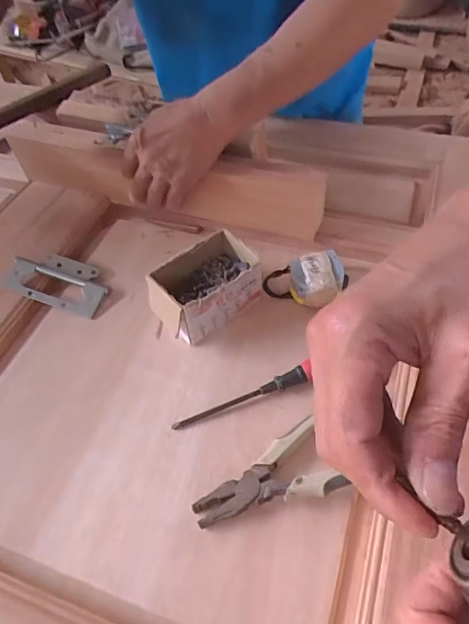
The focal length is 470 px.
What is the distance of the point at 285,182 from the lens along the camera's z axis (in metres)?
0.560

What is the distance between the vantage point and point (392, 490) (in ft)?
0.547

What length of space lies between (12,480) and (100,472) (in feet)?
0.276

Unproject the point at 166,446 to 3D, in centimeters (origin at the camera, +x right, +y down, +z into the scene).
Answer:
(-6.7, 13.2, 45.6)

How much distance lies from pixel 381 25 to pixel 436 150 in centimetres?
22.1

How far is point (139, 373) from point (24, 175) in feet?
1.322

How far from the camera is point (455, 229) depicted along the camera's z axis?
190 millimetres

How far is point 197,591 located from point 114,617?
0.067 m

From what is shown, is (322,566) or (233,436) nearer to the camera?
(322,566)

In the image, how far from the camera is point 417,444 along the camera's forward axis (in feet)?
0.569

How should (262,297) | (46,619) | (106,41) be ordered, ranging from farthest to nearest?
(106,41) → (262,297) → (46,619)

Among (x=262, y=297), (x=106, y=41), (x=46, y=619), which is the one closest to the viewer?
(x=46, y=619)

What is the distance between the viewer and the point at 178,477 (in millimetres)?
437

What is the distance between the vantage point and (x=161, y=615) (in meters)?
0.371

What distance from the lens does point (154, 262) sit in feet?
1.993

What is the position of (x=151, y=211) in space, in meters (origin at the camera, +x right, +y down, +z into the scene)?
(-0.116, -0.142, 0.656)

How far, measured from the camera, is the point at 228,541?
40.2 centimetres

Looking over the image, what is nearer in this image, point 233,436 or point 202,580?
point 202,580

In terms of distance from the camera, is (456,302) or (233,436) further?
(233,436)

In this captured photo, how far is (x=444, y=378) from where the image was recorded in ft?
0.573

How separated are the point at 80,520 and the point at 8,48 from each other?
140.2 centimetres

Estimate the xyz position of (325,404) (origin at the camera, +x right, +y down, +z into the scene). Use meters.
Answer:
(0.035, 0.036, 0.182)

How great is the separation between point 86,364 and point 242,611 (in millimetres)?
291
